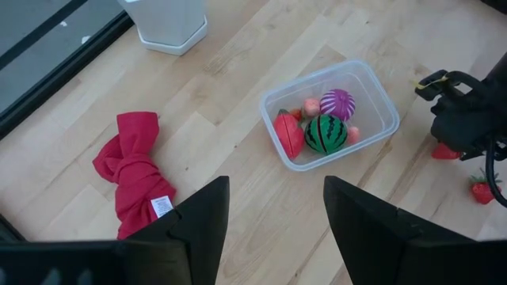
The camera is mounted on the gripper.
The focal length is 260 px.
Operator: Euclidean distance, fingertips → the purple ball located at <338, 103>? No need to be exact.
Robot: 32 cm
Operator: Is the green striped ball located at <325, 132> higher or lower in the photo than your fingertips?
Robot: higher
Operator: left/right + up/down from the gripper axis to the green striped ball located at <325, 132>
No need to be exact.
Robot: right by 9 cm and down by 5 cm
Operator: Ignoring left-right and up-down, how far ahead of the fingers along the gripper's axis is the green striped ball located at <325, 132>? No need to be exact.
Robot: 25 cm
